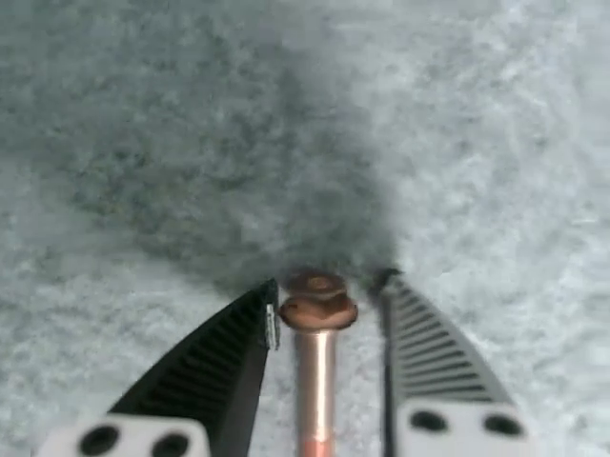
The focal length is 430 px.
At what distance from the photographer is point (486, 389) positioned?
8.1 cm

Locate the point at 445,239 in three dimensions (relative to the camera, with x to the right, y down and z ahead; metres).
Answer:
(0.035, 0.003, 0.109)

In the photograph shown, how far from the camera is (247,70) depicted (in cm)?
9.7

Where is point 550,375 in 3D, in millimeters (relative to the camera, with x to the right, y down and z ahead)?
(68, 42, 121)

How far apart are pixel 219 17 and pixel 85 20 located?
1.13 inches

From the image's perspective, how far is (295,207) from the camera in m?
0.105

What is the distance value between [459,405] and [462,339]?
0.019 meters

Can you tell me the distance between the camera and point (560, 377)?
0.121 metres

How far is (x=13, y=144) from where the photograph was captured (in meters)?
0.098

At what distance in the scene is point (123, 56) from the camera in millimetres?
95

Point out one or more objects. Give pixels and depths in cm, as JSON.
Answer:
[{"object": "copper bolt", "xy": [317, 314], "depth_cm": 9.6}]

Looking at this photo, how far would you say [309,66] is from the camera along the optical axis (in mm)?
97

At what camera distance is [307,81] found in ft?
0.322

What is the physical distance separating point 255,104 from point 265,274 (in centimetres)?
4.2

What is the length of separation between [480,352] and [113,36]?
0.119 meters
